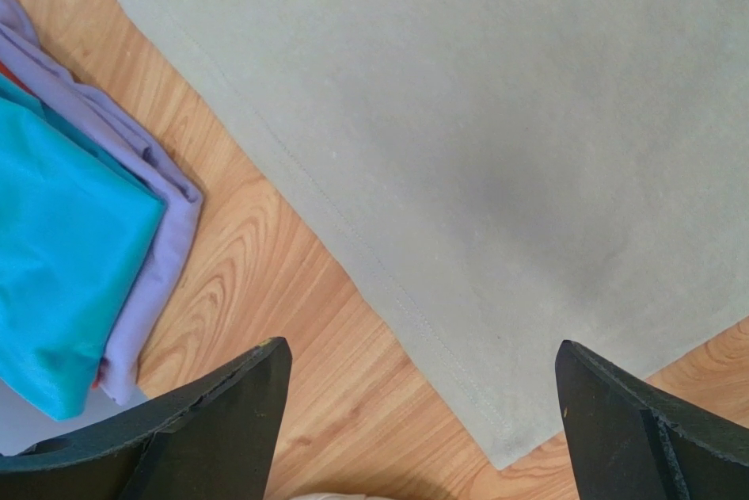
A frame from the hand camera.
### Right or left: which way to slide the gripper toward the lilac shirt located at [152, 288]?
left

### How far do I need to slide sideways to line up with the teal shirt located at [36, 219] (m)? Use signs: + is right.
-0.241

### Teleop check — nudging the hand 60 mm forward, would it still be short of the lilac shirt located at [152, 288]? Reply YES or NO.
YES

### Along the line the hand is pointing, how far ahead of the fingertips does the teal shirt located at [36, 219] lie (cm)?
15.2

